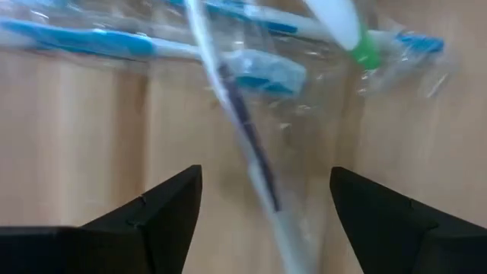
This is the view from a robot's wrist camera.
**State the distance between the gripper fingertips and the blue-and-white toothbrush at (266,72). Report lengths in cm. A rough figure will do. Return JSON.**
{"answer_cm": 5}

